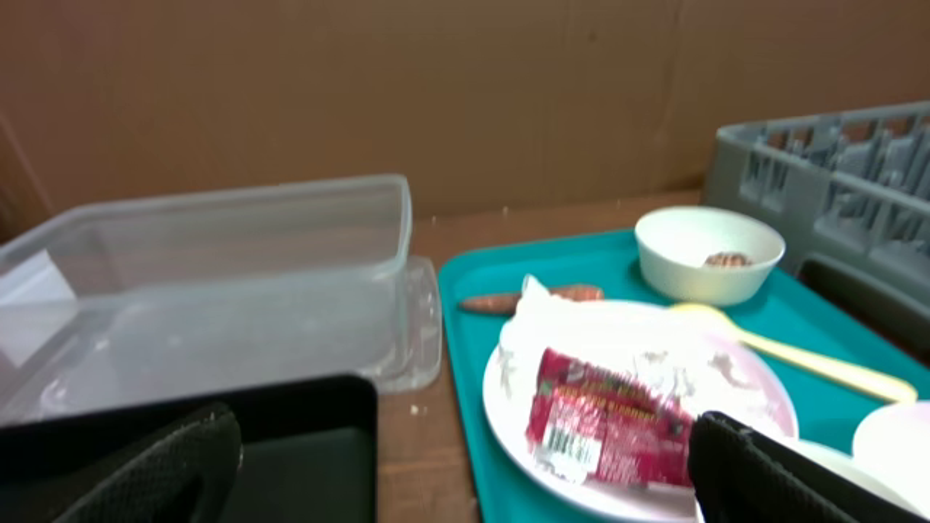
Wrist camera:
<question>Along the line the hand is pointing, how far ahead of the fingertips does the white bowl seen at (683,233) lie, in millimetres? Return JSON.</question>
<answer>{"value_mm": 357}</answer>
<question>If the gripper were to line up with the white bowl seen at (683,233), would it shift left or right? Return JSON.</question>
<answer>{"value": "right"}</answer>
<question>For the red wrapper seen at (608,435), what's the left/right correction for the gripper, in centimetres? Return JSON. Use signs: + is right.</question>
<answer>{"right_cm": 7.8}</answer>
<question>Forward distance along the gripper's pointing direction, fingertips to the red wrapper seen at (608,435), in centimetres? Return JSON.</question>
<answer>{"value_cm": 11.8}</answer>
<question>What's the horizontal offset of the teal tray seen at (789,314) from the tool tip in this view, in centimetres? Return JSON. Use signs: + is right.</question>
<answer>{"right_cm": 26.8}</answer>
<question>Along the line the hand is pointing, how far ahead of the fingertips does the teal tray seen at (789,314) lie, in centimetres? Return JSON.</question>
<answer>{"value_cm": 26.0}</answer>
